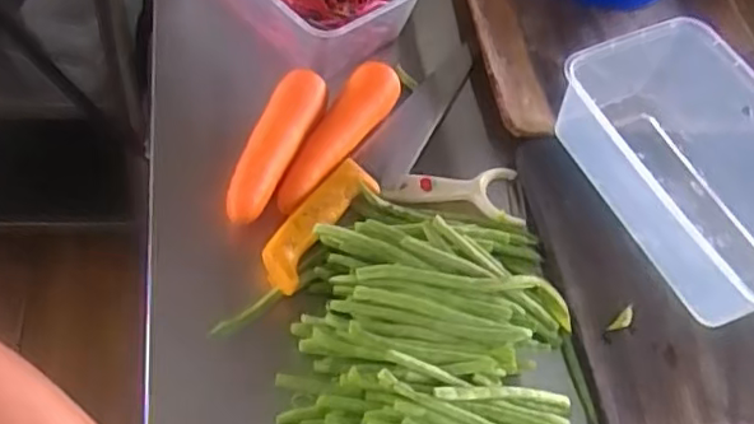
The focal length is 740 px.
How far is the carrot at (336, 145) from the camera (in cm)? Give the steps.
Endpoints: (389, 65), (286, 215)
True size ~ 16.2 cm
Apparent size = sqrt((389 - 286)**2 + (215 - 65)**2) = 182 px
Distance from the camera = focal length * true size / apparent size = 740 * 16.2 / 182 = 65.9 cm
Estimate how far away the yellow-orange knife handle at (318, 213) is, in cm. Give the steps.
Endpoints: (363, 169), (269, 283)
True size ~ 12.2 cm
Apparent size = sqrt((363 - 269)**2 + (283 - 169)**2) = 148 px
Distance from the camera = focal length * true size / apparent size = 740 * 12.2 / 148 = 61.0 cm
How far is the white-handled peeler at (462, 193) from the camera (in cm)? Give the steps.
Endpoints: (382, 193), (524, 220)
True size ~ 12.7 cm
Apparent size = sqrt((524 - 382)**2 + (220 - 193)**2) = 145 px
Distance from the camera = focal length * true size / apparent size = 740 * 12.7 / 145 = 64.8 cm
